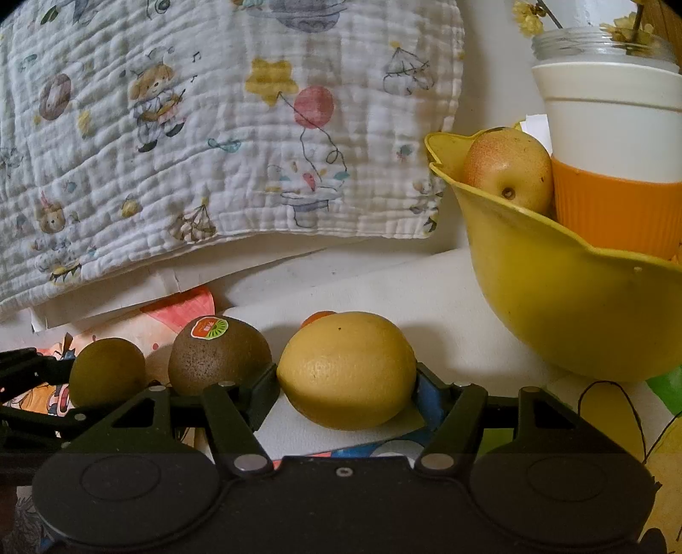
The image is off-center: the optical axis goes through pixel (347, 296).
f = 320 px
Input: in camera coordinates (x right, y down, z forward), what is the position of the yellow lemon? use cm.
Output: [0.1, 2.7, 11.4]
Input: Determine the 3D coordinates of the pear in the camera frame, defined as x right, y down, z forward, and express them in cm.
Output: [8.1, -6.1, 13.6]
